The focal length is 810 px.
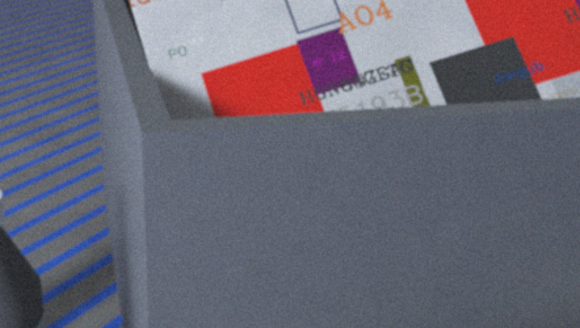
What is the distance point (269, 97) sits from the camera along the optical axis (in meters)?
0.37

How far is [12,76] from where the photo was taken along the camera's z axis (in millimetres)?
1069

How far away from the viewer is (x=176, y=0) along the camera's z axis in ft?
1.26

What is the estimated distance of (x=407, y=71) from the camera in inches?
14.68

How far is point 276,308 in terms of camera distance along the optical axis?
34.6cm

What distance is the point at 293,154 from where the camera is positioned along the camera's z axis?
12.57 inches

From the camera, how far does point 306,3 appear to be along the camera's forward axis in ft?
1.26
